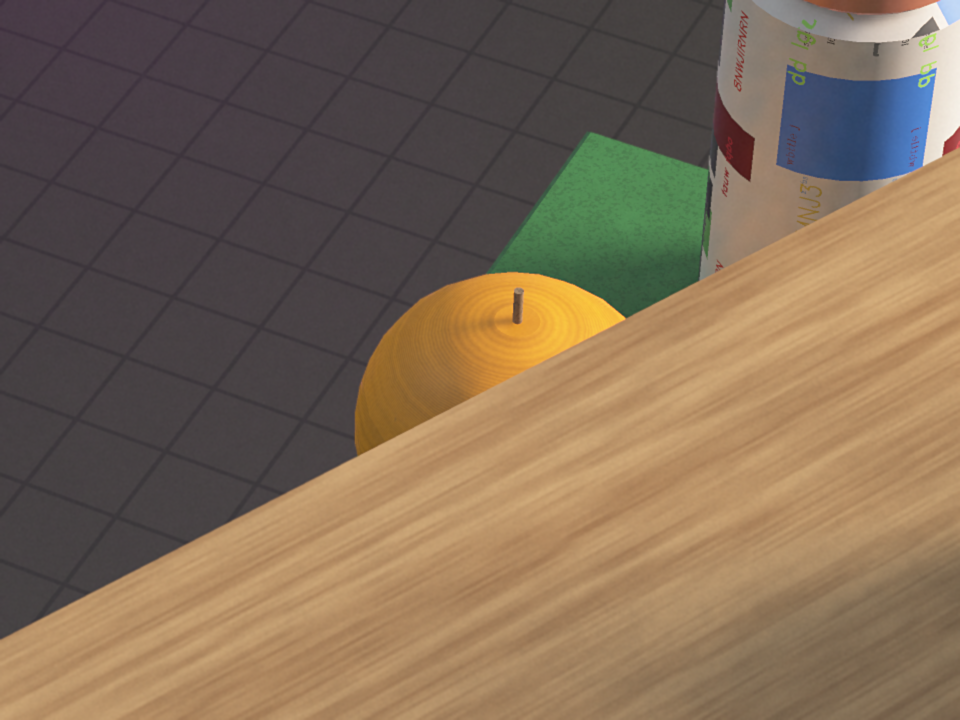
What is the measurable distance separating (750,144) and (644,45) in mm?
1230

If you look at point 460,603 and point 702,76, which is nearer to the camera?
point 460,603

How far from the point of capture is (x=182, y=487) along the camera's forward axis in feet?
6.385

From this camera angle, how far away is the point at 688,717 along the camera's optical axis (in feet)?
1.956

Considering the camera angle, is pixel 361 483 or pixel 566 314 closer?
pixel 361 483

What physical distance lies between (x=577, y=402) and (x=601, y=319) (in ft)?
1.052

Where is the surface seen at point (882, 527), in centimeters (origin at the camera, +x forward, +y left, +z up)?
(62.8, -6.6, -2.7)

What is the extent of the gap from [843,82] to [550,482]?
0.356 metres

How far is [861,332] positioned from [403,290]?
4.601 feet

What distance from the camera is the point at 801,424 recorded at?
0.645 metres

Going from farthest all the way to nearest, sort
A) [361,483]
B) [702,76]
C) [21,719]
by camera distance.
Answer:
[702,76]
[361,483]
[21,719]

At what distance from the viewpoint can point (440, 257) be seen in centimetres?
208.0

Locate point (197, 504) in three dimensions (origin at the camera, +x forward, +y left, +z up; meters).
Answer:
(1.938, 0.143, -0.073)

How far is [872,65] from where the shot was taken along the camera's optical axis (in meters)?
0.963

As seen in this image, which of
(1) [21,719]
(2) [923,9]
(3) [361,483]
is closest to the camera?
(1) [21,719]

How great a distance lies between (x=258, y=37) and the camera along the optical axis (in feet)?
7.263

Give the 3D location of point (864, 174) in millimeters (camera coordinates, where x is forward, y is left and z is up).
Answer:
(988, -99, 48)

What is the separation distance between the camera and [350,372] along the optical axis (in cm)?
201.2

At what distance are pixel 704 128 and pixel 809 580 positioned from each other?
1.559m

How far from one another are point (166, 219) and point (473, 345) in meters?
1.158

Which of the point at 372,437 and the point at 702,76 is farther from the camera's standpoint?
the point at 702,76

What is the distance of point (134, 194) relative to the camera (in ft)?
6.922

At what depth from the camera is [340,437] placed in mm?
1976
